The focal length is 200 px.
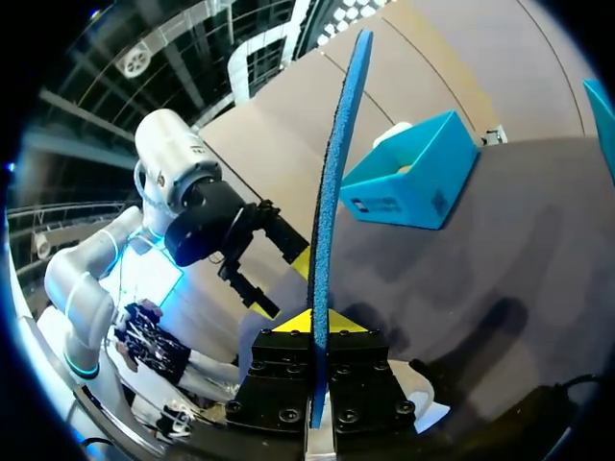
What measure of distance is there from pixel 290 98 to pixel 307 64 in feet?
1.34

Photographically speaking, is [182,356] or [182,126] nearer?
[182,126]

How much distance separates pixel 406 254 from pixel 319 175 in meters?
1.51

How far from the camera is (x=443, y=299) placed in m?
0.26

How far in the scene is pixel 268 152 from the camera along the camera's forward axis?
155.7cm

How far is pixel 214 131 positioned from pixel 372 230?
5.017ft

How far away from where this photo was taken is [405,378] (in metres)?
0.13

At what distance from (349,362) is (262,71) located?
22.159 ft

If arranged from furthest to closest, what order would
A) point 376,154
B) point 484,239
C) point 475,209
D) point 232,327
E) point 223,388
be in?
point 232,327
point 223,388
point 376,154
point 475,209
point 484,239

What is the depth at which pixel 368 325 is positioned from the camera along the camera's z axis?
1.094 ft

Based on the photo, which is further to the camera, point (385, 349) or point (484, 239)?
point (484, 239)

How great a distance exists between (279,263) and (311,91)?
1612 mm

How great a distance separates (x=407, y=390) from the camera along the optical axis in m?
0.12

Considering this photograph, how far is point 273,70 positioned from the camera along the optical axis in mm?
4553

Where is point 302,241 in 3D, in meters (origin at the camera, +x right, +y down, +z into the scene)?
(-0.019, 0.005, 0.206)

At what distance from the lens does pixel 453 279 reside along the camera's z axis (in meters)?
0.27

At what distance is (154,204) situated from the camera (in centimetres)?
22.0

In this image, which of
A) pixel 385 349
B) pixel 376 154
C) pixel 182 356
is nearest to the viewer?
pixel 385 349

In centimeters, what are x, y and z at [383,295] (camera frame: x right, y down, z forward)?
(12.0, 11.2, 36.2)

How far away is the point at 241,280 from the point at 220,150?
151.5 centimetres

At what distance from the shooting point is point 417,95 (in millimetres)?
1462

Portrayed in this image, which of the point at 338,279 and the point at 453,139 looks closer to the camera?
the point at 453,139

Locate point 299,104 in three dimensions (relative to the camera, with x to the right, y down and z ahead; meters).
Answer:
(-0.198, -1.203, 1.552)
